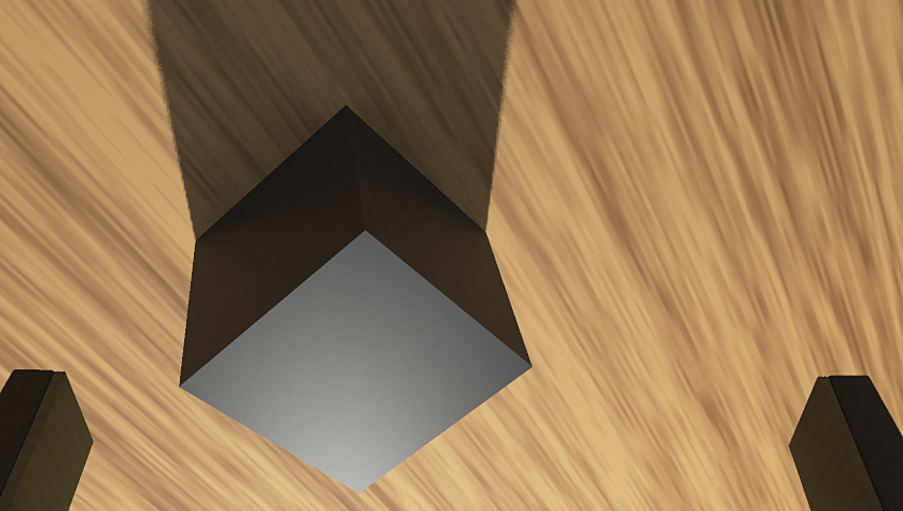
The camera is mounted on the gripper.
[INFO] end effector approach offset of the cube: 2.3 cm
[INFO] the spot at pixel (513, 234) depth along approach from the gripper tips: 7.2 cm
[INFO] the spot at pixel (297, 28) forward distance from tips along the gripper's axis: 6.9 cm
